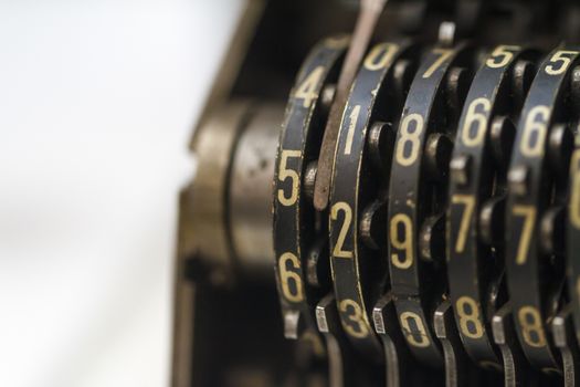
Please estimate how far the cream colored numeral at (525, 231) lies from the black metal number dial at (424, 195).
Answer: 0.5 in
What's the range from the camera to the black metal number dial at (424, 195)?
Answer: 6.4 in
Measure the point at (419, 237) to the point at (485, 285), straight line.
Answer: 0.3 in
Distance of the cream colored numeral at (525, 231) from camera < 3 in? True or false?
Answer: false
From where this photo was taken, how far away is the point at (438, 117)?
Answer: 6.5 in
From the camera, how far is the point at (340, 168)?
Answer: 6.5 in
